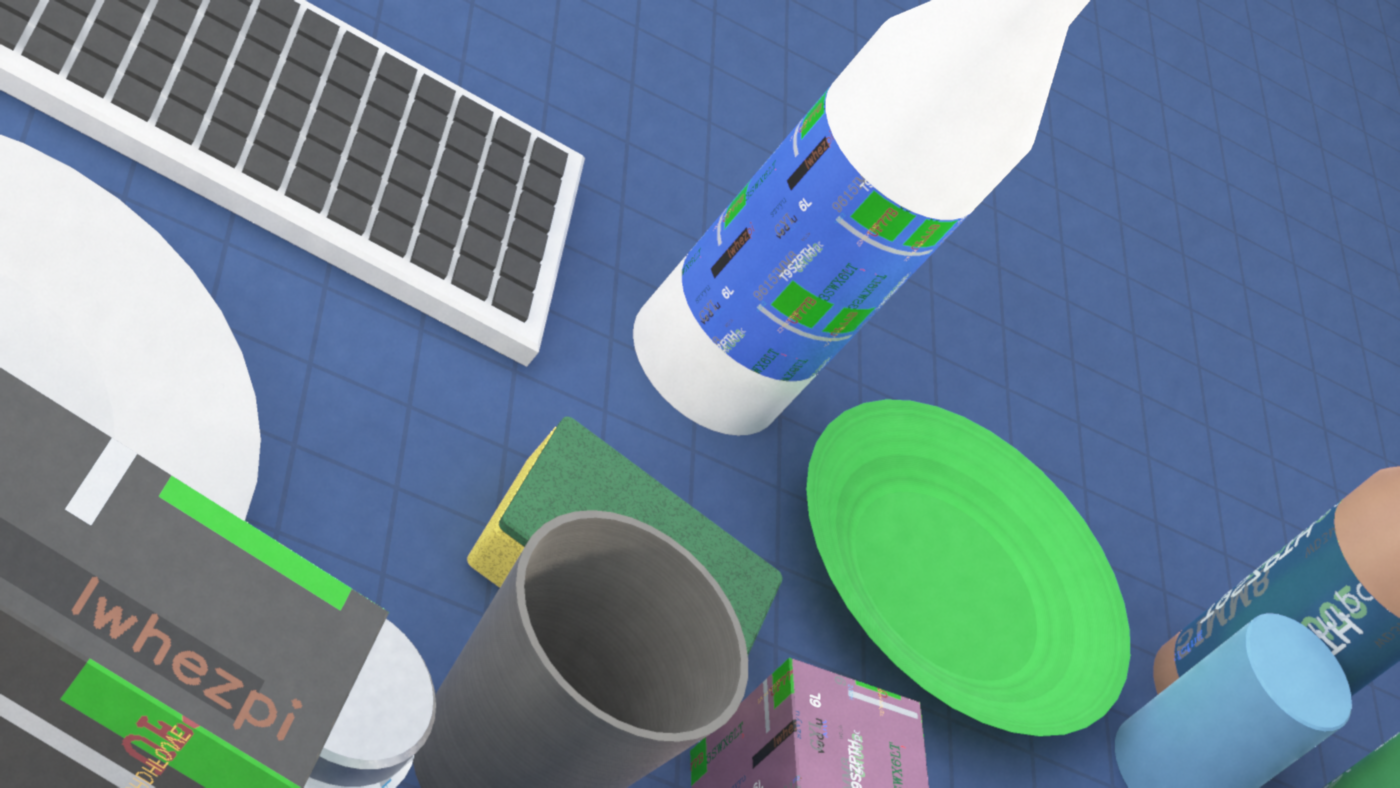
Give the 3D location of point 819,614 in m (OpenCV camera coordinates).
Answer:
(0.050, 0.092, 1.068)

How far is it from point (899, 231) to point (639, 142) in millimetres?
217

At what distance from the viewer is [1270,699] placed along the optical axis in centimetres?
105.2

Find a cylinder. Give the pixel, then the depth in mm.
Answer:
(1238, 712), 1063 mm

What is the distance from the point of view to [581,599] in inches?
35.79

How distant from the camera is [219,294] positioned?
3.252 ft

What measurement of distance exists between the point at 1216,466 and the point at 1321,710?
0.826 ft

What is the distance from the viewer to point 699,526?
1.01 metres

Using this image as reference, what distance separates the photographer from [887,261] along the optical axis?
1.03 m

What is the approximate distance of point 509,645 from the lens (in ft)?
2.76

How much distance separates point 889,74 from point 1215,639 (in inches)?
12.43

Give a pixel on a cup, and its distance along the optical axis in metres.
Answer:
(606, 645), 0.918 metres

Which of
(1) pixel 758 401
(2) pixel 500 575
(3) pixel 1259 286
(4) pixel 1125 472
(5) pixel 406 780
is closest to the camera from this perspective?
(5) pixel 406 780

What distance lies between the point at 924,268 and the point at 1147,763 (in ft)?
0.94

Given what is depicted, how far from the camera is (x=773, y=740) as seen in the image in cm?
92.7

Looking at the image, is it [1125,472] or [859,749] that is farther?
[1125,472]

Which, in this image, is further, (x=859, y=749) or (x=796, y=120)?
(x=796, y=120)

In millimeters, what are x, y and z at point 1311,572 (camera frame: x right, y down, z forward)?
(261, 76, 1095)

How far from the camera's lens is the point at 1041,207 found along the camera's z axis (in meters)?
1.35
